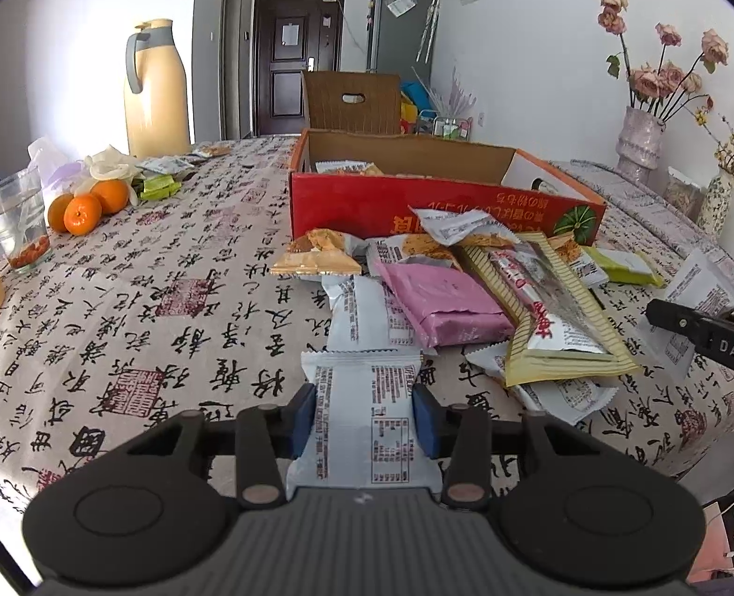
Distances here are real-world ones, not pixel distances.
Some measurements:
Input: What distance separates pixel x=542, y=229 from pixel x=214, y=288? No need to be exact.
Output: 306 millimeters.
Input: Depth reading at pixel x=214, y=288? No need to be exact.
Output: 252 millimeters.
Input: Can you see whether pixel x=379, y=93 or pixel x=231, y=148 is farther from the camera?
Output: Pixel x=379, y=93.
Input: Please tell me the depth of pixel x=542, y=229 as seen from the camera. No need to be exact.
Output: 318 millimeters.
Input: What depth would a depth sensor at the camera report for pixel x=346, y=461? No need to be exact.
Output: 118 millimeters.
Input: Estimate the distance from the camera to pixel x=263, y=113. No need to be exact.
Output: 4145 millimeters.
